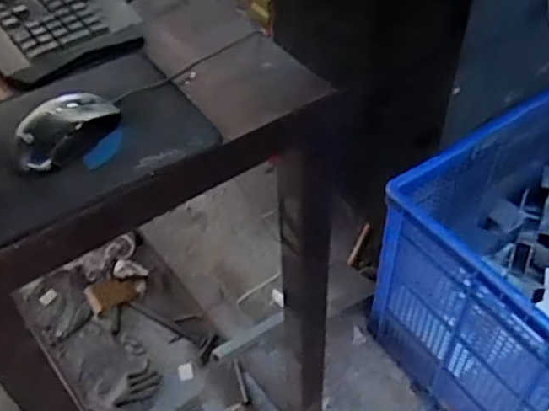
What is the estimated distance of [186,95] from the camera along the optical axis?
677 millimetres

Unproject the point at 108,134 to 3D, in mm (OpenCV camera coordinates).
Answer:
(-166, -71, 634)

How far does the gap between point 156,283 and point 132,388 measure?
0.36 m

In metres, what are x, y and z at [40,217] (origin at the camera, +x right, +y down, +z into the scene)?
(-0.211, 0.011, 0.574)

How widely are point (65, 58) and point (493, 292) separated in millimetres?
835

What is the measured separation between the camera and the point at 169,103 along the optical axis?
2.154 ft

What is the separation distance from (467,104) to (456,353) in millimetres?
582

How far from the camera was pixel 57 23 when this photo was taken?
748 mm

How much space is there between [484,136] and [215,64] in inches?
31.81

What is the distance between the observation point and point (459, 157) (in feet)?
4.45

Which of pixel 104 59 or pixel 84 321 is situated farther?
pixel 84 321

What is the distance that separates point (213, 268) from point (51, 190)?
1.37 meters

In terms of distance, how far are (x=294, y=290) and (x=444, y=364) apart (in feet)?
2.04

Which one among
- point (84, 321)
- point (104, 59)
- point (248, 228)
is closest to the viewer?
point (104, 59)

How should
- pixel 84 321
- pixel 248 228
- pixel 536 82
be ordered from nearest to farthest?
1. pixel 536 82
2. pixel 84 321
3. pixel 248 228

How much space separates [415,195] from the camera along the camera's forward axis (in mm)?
1311

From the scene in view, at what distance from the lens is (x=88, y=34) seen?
0.73m

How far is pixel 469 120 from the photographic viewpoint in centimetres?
151.3

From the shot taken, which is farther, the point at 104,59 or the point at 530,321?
the point at 530,321

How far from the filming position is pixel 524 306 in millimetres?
1077

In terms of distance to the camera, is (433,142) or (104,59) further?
(433,142)

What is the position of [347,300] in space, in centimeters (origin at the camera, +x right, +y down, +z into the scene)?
(19.4, 25.1, 165.3)

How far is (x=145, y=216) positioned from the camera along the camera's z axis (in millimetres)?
639
